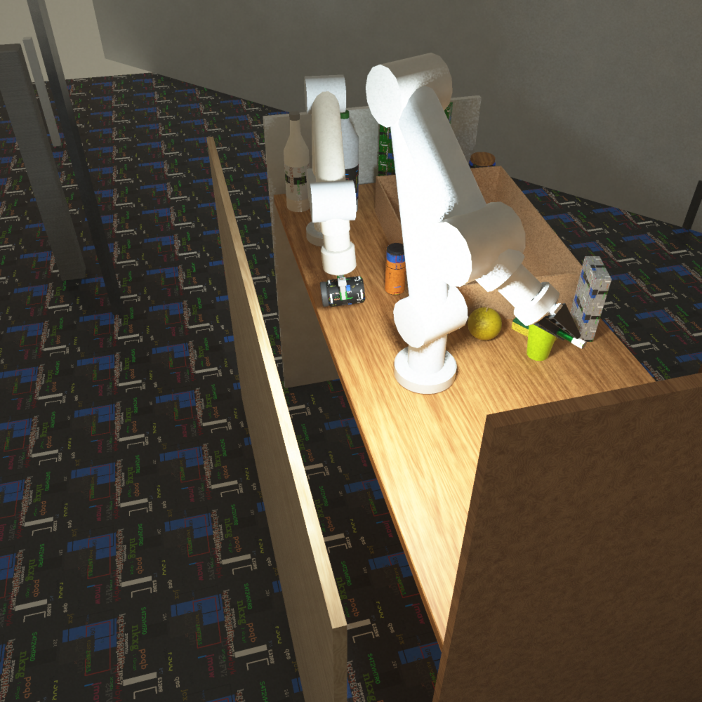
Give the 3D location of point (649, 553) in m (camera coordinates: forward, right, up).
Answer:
(1.011, 0.437, -0.296)

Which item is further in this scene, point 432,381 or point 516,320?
point 516,320

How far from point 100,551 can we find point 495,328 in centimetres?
149.1

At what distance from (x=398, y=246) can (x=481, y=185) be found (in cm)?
56.9

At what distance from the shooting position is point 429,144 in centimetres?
117.1

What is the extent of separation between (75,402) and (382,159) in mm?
1569

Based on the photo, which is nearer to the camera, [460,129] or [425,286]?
[425,286]

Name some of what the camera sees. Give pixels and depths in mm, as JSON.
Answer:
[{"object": "bottle", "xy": [296, 167], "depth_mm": 2073}, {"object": "box", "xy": [590, 296], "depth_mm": 1606}]

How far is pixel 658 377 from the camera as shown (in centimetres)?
290.7

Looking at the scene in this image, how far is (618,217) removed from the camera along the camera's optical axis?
12.887 ft

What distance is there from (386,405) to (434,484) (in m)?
0.233

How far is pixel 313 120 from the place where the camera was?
5.494 feet

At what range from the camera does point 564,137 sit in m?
3.965

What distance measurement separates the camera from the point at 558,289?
172.8cm

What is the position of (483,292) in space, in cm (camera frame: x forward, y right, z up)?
(168.7, 32.3, 14.3)

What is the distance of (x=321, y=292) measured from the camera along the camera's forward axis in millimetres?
1672

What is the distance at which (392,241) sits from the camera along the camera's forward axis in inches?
78.37

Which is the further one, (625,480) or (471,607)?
(471,607)
